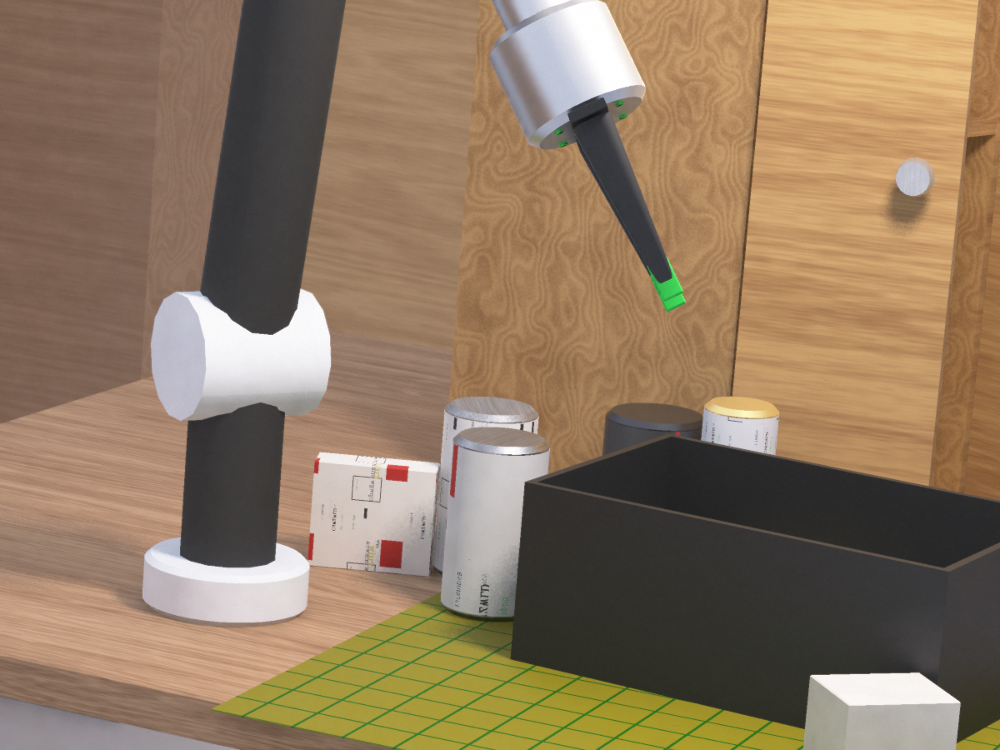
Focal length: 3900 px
<question>Estimate the distance that separates the can at pixel [487, 519] and the spot at [624, 57]. Tell me briefly.</question>
<answer>About 0.56m.</answer>
<question>What distance separates the box at pixel [373, 514] from the camera? Tell me briefly.</question>
<answer>The box at pixel [373, 514] sits about 2.74m away.</answer>
<question>Range to the can at pixel [487, 519]? Tell me briefly.</question>
<answer>It's roughly 2.62m from the lens.</answer>
<question>i need the depth for the spot at [363, 509]
Tell me briefly.</question>
<answer>Somewhere near 2.74m.</answer>
<question>How much distance separates the camera from the spot at [718, 50]? Tell me briefly.</question>
<answer>Looks like 2.80m.</answer>
<question>depth from camera for the spot at [139, 462]
Tell me briefly.</question>
<answer>Around 3.01m.</answer>
<question>Need the camera-distance difference: the spot at [243, 52] minus the spot at [624, 57]. Tell me briefly.</question>
<answer>Depth difference is 0.37m.</answer>
<question>Looking at this photo, what's the depth of the spot at [672, 579]? Tell me briefly.</question>
<answer>Somewhere near 2.48m.</answer>
